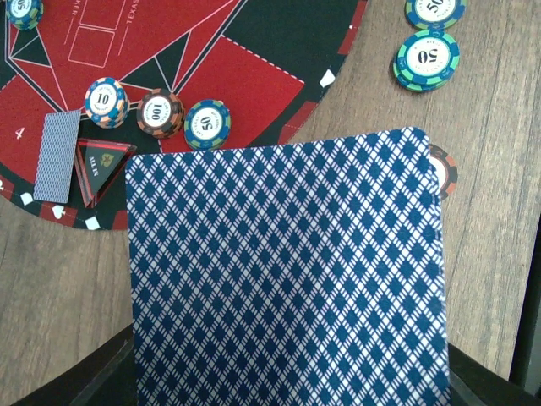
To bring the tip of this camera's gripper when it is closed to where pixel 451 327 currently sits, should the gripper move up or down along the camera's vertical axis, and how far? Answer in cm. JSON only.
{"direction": "down", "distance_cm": 4.7}

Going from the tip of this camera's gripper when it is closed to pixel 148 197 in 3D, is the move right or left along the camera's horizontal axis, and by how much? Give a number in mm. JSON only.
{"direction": "left", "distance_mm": 26}

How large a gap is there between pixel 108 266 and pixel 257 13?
253 mm

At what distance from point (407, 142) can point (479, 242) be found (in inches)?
7.86

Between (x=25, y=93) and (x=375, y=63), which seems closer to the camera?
(x=375, y=63)

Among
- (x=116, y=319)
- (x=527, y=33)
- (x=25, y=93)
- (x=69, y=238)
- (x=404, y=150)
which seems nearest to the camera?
(x=404, y=150)

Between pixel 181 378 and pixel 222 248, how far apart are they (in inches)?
1.10

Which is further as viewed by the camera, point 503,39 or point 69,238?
point 69,238

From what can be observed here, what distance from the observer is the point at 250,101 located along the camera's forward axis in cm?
26.9

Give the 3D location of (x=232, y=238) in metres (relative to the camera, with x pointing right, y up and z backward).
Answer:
(-0.008, -0.006, -0.064)

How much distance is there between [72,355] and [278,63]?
12.29 inches

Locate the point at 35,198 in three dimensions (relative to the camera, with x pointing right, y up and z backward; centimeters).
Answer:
(-23.1, 0.7, -31.7)

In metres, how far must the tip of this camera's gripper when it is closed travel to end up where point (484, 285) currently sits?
0.186

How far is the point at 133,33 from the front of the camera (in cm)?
30.5

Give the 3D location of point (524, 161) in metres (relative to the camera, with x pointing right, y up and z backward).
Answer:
(0.167, 0.030, -0.218)

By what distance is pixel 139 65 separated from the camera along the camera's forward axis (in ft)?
0.985

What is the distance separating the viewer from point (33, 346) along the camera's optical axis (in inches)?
12.11

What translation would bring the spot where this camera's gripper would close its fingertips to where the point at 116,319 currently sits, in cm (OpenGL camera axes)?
(-13.8, -6.4, -19.2)

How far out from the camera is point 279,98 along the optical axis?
10.34 inches

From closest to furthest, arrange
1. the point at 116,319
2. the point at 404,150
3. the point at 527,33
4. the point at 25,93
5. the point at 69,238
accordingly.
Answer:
the point at 404,150, the point at 527,33, the point at 116,319, the point at 69,238, the point at 25,93

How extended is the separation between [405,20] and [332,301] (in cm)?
25.6

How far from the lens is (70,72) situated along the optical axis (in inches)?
12.63

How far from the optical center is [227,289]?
0.210ft

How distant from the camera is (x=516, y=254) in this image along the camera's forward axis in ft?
0.703

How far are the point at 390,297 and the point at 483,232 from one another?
0.201 meters

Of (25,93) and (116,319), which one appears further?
(25,93)

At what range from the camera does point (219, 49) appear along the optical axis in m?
0.280
